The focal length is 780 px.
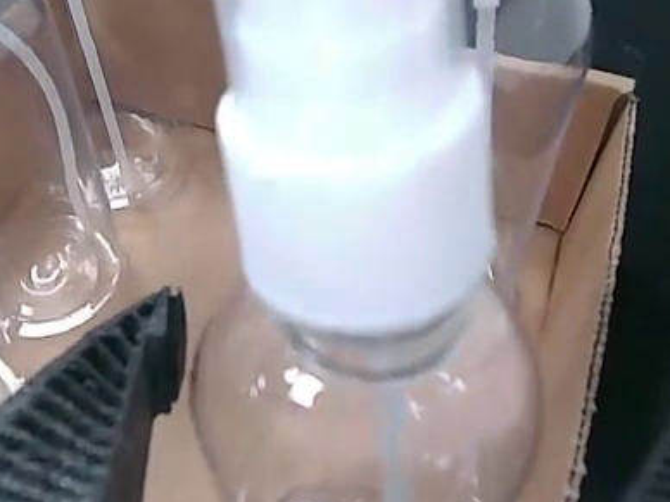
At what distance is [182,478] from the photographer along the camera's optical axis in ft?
0.63

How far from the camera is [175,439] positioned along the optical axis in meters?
0.20

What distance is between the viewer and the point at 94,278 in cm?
20.6

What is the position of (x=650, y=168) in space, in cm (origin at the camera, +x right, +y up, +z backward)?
(9.1, 2.5, -23.8)

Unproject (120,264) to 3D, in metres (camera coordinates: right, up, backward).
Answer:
(-0.059, -0.004, -0.212)

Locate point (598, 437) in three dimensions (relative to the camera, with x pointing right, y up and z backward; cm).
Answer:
(6.1, -4.3, -19.4)

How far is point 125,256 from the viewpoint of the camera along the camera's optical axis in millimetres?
217

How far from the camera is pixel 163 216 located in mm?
228

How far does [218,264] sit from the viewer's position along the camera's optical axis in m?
0.22

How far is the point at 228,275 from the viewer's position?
217 mm

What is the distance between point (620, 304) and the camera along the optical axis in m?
0.21

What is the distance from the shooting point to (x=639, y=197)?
23.3 cm
